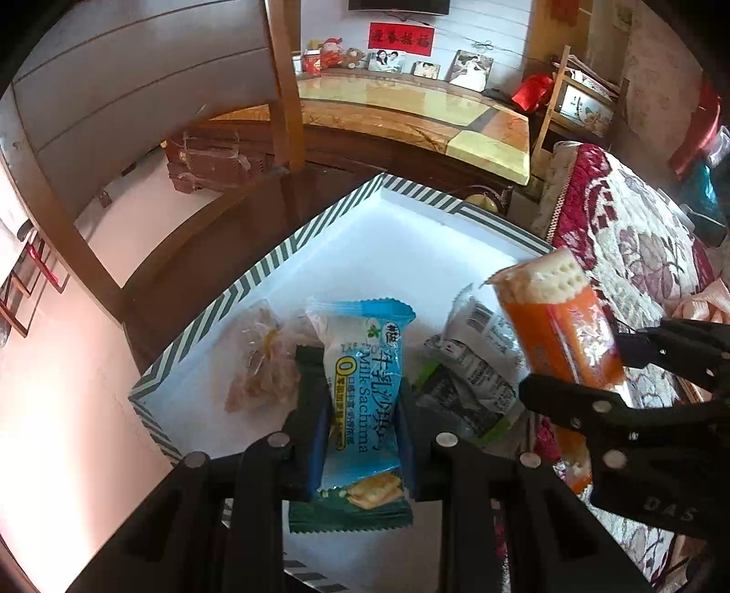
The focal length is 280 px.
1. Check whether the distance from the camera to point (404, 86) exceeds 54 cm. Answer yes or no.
Yes
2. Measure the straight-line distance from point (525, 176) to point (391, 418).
~50 cm
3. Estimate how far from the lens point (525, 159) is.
44 cm.
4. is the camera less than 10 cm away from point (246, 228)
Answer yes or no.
No
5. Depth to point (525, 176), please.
39 cm from the camera.
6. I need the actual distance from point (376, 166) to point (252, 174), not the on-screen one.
About 45 cm.
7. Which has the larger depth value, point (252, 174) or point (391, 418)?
Point (252, 174), I'd say.
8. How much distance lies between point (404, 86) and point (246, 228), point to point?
Looks like 104 cm.
